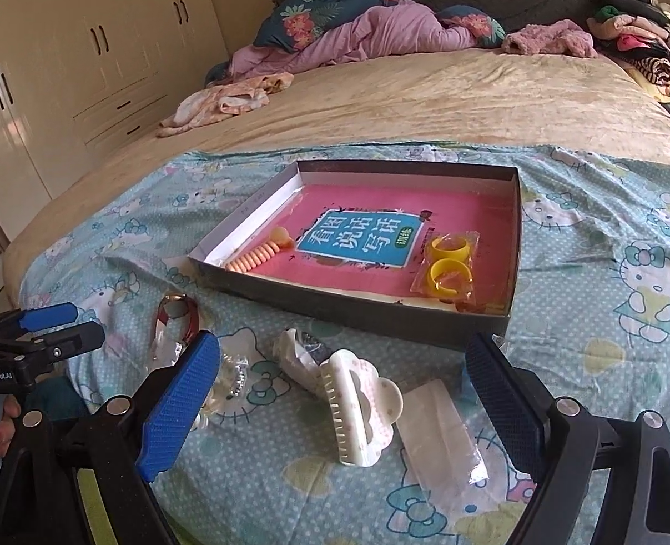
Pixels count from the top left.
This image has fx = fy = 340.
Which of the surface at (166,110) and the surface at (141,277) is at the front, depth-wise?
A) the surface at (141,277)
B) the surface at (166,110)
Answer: A
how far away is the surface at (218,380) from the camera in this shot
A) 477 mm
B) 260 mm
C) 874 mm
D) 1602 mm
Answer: B
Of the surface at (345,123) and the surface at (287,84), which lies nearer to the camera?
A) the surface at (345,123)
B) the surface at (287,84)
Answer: A
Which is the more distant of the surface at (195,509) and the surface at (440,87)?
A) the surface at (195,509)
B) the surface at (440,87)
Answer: B
